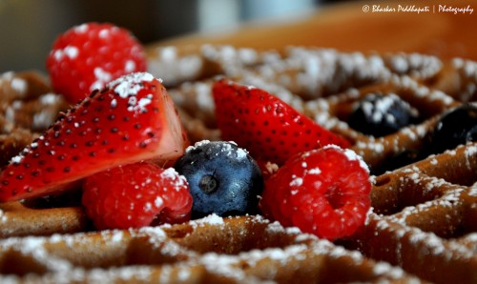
**Question:** What does the red raspberry at (320, 192) measure across (cm)? Round it.
**Answer:** Around 2 cm

**Question:** Hey, which is nearer the camera, the strawberry at (266, 123) or the red raspberry at (320, 192)?
**Answer:** The red raspberry

